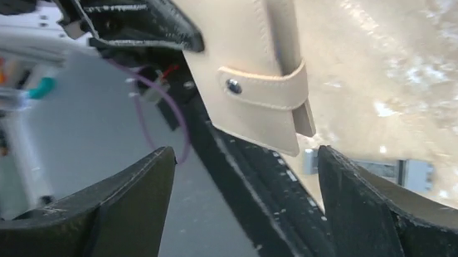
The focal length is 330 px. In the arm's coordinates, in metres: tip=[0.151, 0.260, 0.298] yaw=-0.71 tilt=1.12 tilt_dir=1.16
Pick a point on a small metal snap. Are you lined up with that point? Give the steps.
Small metal snap: at (232, 84)
Going straight down, the gripper lands at: (288, 156)
Error right in the picture ~ -0.016 m
Error up in the picture ~ 0.037 m
Picture right, in the arm's axes = (cos(yaw), sin(yaw)) = (cos(-0.71), sin(-0.71)) = (0.758, -0.652)
Picture up, in the arm's axes = (-sin(yaw), cos(yaw)) = (0.652, 0.758)
Move = error right * picture right + error up * picture up = -0.016 * (0.758, -0.652) + 0.037 * (0.652, 0.758) = (0.012, 0.038) m
Goal = tip + move = (0.151, 0.260) + (0.012, 0.038) = (0.163, 0.298) m
Length of the move = sqrt(0.012**2 + 0.038**2) = 0.040 m
Lined up (within 0.02 m)? 0.040 >= 0.02, so no
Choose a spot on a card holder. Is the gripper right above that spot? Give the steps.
Card holder: at (249, 72)
Going straight down, the gripper lands at: (288, 156)
Error right in the picture ~ -0.004 m
Error up in the picture ~ 0.041 m
Picture right, in the arm's axes = (cos(yaw), sin(yaw)) = (cos(-0.71), sin(-0.71)) = (0.758, -0.652)
Picture up, in the arm's axes = (-sin(yaw), cos(yaw)) = (0.652, 0.758)
Move = error right * picture right + error up * picture up = -0.004 * (0.758, -0.652) + 0.041 * (0.652, 0.758) = (0.024, 0.034) m
Goal = tip + move = (0.151, 0.260) + (0.024, 0.034) = (0.175, 0.294) m
Length of the move = sqrt(0.024**2 + 0.034**2) = 0.042 m
Lined up (within 0.02 m)? 0.042 >= 0.02, so no
